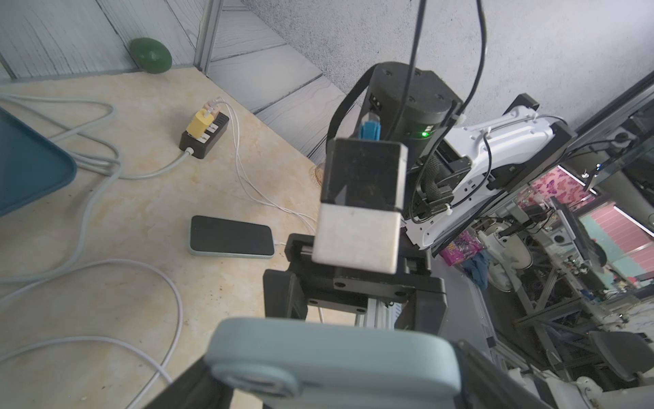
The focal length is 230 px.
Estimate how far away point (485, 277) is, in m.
0.94
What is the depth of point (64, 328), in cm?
24.5
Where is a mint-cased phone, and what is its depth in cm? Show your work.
Position in the image: (232, 236)
Edges: (190, 235), (273, 239)
Apparent size = √((273 − 190)² + (239 − 235)²) = 83 px
Physical size ≈ 14.3 cm
Depth = focal length × physical size / apparent size = 230 × 14.3 / 83 = 39.6 cm
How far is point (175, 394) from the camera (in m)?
0.06
